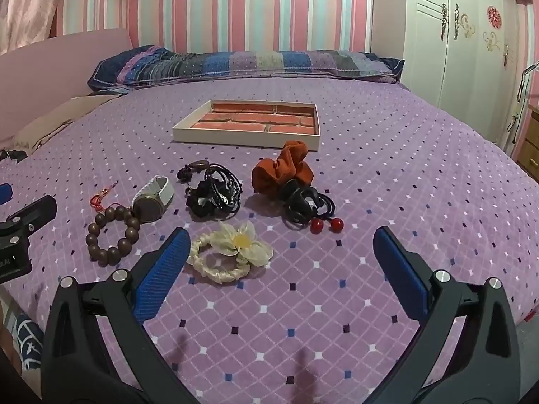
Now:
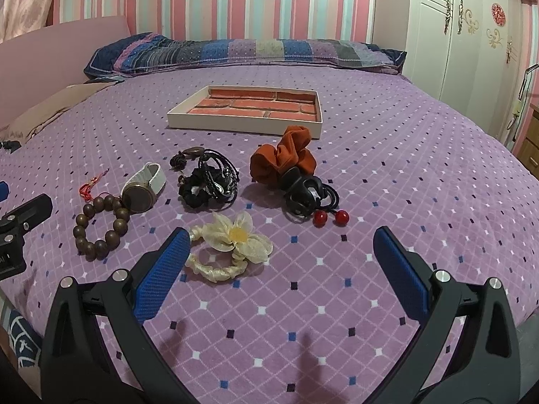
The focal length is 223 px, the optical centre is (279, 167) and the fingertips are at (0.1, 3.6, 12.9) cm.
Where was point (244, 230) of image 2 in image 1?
[247, 237]
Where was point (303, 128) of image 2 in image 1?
[300, 143]
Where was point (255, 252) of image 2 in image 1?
[257, 256]
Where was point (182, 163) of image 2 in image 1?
[188, 176]
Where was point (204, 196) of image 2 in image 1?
[210, 207]
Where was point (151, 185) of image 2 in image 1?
[160, 197]
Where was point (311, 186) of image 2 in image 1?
[308, 196]
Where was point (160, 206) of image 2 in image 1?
[169, 216]
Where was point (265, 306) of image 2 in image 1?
[266, 305]
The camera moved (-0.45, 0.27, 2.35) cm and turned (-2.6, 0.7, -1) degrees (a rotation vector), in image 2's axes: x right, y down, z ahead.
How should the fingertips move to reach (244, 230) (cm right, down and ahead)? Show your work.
Match in image 1: (247, 237)
Lens distortion: small
With the camera's turn undone = (247, 237) rotated by (2.6, -0.7, 1) degrees = (244, 226)
Shift in y = 226 - 230 = -4 px, too small to triangulate
Depth by eye ≈ 20.9 cm
Right of the camera ≈ -3.4 cm
Down from the camera ≈ 6.2 cm
From the fingertips = (right, down, depth) - fingertips = (-3.4, 6.2, 20.9) - (0.1, 3.6, 12.9) = (-3.5, 2.6, 8.0) cm
Would closing now pinch that exact spot? no
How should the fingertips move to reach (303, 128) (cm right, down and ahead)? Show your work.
Match in image 1: (300, 143)
Lens distortion: small
With the camera's turn undone = (300, 143) rotated by (2.6, -0.7, 1) degrees = (298, 133)
Shift in x = 298 - 303 = -5 px, too small to triangulate
Depth by eye ≈ 28.0 cm
Right of the camera = (x - centre x) * depth / focal length = (303 - 279) * 28.0 / 223 = 3.0 cm
Down from the camera = (y - centre y) * depth / focal length = (128 - 167) * 28.0 / 223 = -4.9 cm
From the fingertips = (right, down, depth) - fingertips = (3.0, -4.9, 28.0) - (0.1, 3.6, 12.9) = (2.9, -8.5, 15.1) cm
Would closing now pinch that exact spot? no
